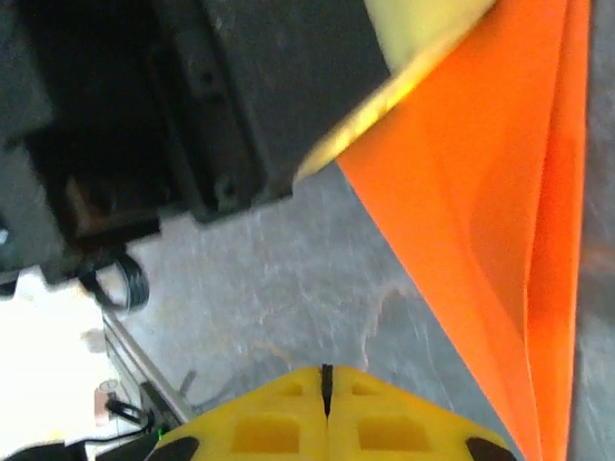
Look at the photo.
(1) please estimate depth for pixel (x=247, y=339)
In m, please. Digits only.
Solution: 0.251
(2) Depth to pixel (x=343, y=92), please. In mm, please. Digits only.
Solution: 87
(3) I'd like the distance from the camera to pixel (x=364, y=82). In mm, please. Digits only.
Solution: 85
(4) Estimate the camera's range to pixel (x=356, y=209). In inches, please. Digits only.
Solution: 6.2
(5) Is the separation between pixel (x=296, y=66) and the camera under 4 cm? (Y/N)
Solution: N
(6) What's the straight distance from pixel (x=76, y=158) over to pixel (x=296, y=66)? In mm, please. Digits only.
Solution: 46
